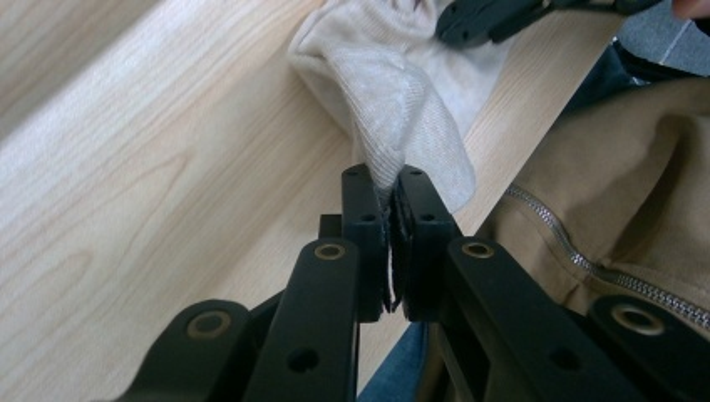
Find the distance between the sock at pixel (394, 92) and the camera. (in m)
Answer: ~0.104 meters.
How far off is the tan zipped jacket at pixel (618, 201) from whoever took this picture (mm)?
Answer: ~231 millimeters.
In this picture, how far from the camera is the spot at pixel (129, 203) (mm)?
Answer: ~133 millimeters.
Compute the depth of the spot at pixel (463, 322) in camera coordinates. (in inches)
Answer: ~2.9 inches.
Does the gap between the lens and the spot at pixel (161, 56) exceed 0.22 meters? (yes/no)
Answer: No.
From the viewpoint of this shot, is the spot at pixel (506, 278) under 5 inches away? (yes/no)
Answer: Yes.
